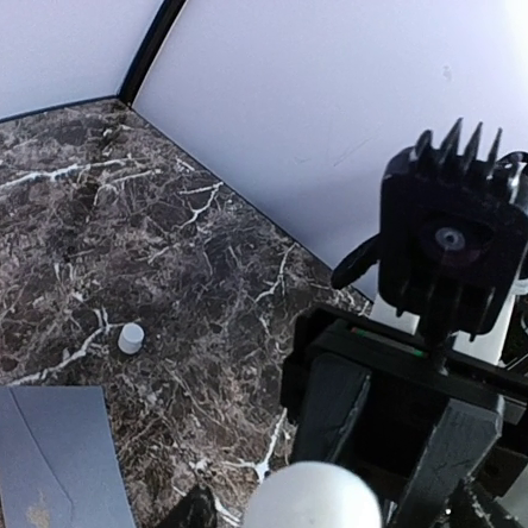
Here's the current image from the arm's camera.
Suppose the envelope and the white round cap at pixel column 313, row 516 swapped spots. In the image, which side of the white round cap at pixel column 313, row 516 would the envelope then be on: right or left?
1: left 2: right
2
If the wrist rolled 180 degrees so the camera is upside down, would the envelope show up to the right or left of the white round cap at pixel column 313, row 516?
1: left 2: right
2
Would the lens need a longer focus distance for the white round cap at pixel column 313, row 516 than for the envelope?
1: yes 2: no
2
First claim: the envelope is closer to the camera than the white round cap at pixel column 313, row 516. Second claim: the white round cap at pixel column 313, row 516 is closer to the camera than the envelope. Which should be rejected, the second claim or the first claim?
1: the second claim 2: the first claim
2
